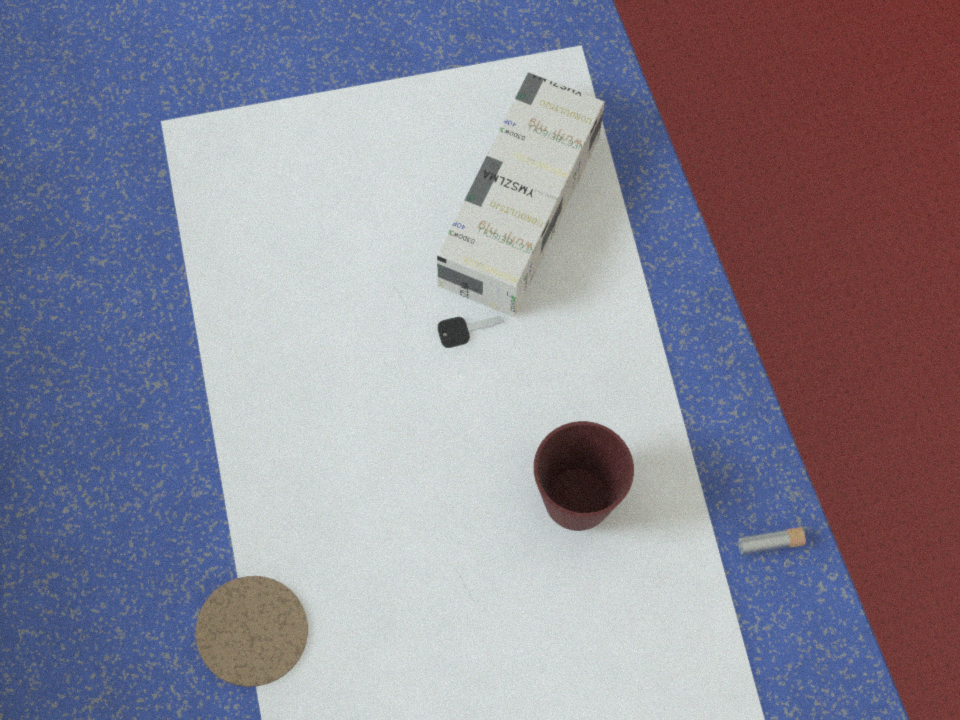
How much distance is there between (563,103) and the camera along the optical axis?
1.47 meters

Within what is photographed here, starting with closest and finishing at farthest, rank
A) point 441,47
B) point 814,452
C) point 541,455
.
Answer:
point 541,455 < point 441,47 < point 814,452

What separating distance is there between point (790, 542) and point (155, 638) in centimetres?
49.4

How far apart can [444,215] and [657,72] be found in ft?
3.13

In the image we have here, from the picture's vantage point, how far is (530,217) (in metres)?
1.43

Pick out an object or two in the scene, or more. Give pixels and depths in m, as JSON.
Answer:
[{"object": "box", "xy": [520, 194], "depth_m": 1.435}, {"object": "key", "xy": [462, 329], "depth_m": 1.455}]

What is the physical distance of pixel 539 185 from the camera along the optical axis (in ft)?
4.72

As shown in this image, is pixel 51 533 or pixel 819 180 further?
pixel 819 180

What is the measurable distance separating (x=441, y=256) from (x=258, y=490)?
23.4 cm

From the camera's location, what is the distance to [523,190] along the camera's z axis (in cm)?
143.7

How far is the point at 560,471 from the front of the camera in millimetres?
1406

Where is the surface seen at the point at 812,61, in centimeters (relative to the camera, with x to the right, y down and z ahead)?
(44.4, -39.8, 238.4)

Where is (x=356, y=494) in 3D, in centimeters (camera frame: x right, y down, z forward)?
(-9.7, 10.6, 140.5)

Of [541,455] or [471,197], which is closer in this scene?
[541,455]

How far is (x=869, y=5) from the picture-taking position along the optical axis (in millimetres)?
2417

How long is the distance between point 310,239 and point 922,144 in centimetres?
113.1

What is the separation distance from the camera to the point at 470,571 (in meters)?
1.38

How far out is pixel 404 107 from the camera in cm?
153.4
